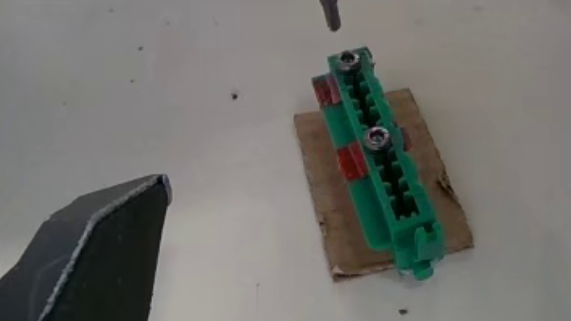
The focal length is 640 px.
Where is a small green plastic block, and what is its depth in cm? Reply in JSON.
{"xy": [399, 223], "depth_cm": 11.2}
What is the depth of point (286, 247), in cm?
12.8
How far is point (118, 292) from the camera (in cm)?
7.9
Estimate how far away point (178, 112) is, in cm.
14.8
